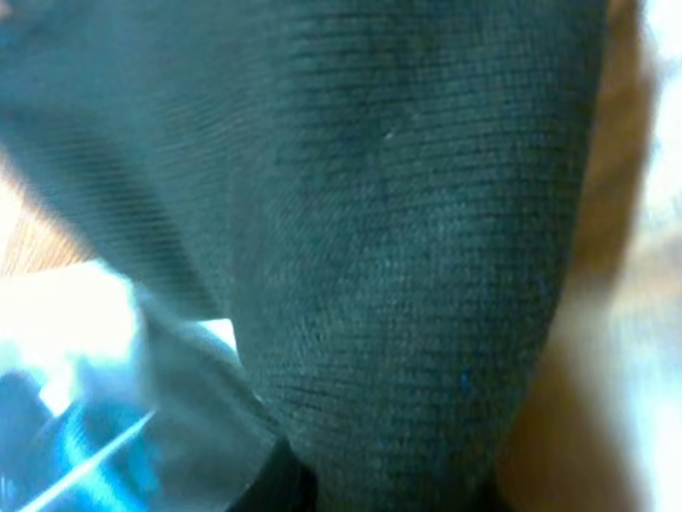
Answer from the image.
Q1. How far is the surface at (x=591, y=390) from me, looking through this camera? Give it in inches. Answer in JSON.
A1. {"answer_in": 4.3}

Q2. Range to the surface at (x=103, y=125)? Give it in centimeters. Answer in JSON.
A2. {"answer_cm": 18.7}

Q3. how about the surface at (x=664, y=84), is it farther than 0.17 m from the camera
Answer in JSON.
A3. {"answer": false}

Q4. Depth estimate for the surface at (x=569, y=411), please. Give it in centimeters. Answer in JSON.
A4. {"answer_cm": 11.2}

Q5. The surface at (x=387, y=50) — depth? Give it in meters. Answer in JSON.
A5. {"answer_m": 0.099}

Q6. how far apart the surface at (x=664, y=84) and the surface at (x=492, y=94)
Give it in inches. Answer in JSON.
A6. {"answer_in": 1.2}

